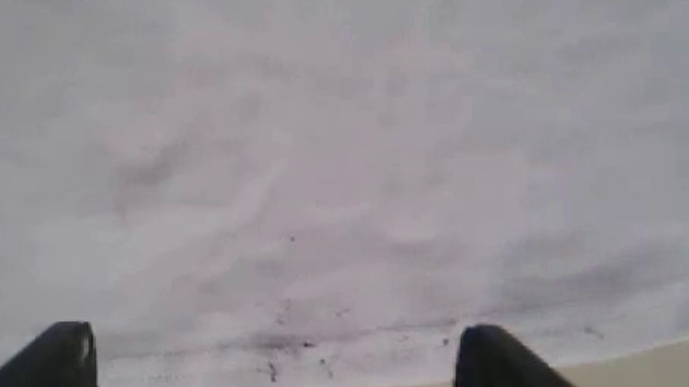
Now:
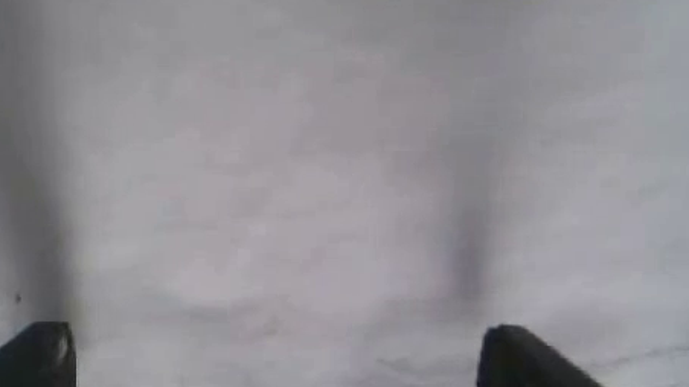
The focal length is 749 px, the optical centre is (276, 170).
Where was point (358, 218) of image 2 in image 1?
[505, 187]
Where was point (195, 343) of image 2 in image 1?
[399, 267]
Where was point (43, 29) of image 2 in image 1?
[317, 74]
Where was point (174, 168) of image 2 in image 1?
[391, 157]
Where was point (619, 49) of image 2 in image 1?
[675, 77]
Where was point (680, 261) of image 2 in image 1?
out of view
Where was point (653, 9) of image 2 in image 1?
out of view
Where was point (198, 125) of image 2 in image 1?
[408, 130]
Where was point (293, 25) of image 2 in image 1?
[470, 67]
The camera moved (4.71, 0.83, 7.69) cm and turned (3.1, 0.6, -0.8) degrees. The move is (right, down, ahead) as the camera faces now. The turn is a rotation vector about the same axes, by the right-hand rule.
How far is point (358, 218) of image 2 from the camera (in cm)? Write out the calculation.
Same point in image 1: (505, 187)
Lens distortion: small
Corrected for the turn = (505, 187) rotated by (-3.1, -0.6, 0.8) degrees = (497, 231)
Disparity in x = 497 − 358 = 139 px
Pixels from centre = 497 − 276 = 221 px
Depth = (focal length × move right − pixels from centre × move ahead) / disparity = (749 × 4.71 − 221 × 7.69) / 139 = (3527.79 − 1699.49) / 139 = 1828.3 / 139 = 13.2 cm
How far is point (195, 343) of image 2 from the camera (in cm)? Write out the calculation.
Same point in image 1: (399, 267)
Lens distortion: small
Corrected for the turn = (399, 267) rotated by (-3.1, -0.6, 0.8) degrees = (390, 310)
Disparity in x = 390 − 195 = 195 px
Pixels from centre = 390 − 276 = 114 px
Depth = (focal length × move right − pixels from centre × move ahead) / disparity = (749 × 4.71 − 114 × 7.69) / 195 = (3527.79 − 876.66) / 195 = 2651.13 / 195 = 13.6 cm
